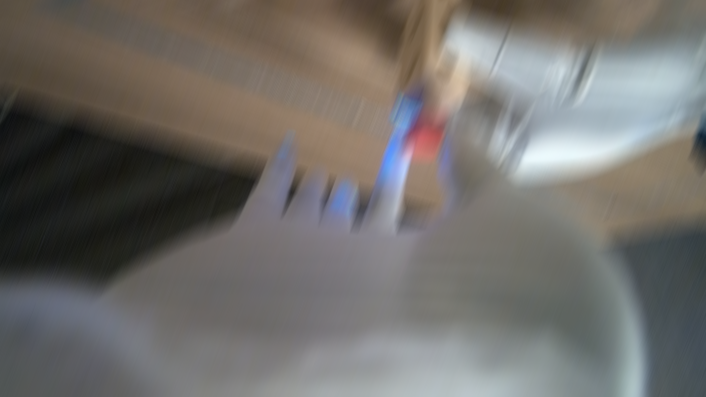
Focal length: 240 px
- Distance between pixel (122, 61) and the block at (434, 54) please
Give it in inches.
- roughly 16.7 inches
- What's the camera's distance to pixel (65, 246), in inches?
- roughly 16.3 inches
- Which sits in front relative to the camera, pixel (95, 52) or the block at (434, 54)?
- the block at (434, 54)
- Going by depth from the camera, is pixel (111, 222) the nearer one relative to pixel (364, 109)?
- no
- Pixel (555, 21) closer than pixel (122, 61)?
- yes
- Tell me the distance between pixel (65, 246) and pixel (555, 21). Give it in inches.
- roughly 29.2 inches
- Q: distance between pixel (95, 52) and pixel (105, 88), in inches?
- roughly 3.0 inches
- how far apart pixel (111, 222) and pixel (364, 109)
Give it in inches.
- roughly 19.3 inches
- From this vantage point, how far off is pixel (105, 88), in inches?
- roughly 15.2 inches
